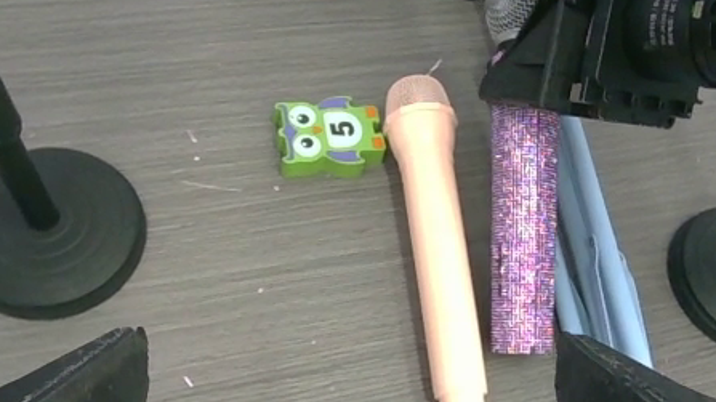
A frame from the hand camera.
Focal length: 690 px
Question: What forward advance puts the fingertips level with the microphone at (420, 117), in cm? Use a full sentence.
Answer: The along-axis distance from the fingertips to the microphone at (420, 117) works out to 27.1 cm.

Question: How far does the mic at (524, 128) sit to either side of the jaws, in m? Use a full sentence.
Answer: To be in line with the mic at (524, 128), the fingertips should slide 0.098 m to the right.

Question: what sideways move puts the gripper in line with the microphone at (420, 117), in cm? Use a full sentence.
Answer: Centering the tool tip on the microphone at (420, 117) calls for a sideways translation of 4.0 cm to the right.

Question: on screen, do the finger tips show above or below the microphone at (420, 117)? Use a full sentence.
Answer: In the image, the finger tips are below the microphone at (420, 117).

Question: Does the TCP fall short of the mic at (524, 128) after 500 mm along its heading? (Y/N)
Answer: N.

